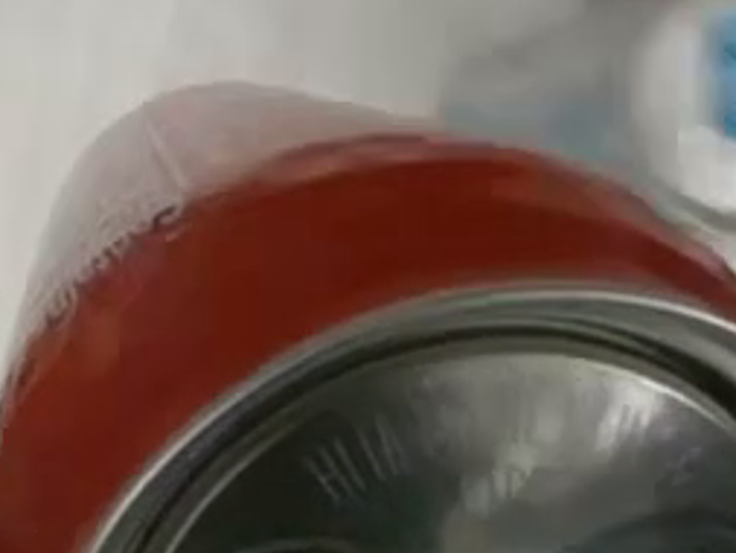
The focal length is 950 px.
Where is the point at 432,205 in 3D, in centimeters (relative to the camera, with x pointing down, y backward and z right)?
(-0.5, -7.1, 0.4)

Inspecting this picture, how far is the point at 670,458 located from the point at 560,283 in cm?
1.6

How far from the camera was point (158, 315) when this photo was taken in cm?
6.7

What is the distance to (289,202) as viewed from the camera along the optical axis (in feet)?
0.238

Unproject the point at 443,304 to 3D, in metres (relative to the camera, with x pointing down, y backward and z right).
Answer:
(0.002, -0.063, 0.005)

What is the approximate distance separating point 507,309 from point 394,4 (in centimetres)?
26.1

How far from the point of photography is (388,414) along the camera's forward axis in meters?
0.065

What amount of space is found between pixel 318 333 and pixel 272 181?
0.019 meters

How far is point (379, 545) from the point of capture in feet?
0.220

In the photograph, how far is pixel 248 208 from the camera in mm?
73

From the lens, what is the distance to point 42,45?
0.288 m

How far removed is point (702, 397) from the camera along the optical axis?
0.070 metres

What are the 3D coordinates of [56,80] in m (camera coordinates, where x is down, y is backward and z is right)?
(-0.063, -0.290, -0.100)

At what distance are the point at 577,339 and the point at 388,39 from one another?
25.6cm

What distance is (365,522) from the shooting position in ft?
0.218

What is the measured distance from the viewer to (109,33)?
292mm

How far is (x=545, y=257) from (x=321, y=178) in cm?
1.9
